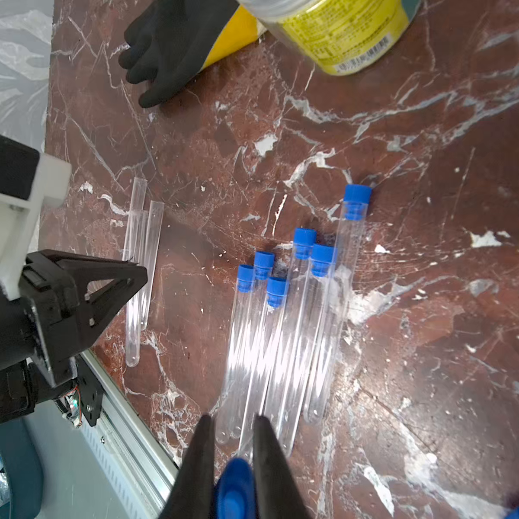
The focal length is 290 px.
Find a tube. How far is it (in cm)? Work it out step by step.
Pixel: (358, 193)
Endpoints: (313, 423), (360, 185)
Size in pixels = √((360 - 313)² + (423 - 185)²) = 243 px
Actual size ≈ 16.0 cm
Distance = focal length × actual size / size in pixels = 290 × 16.0 / 243 = 19.1 cm
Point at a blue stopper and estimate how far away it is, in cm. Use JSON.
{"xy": [245, 271], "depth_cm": 24.2}
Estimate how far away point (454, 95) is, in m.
0.16
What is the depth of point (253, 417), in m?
0.26
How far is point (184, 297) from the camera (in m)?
0.31
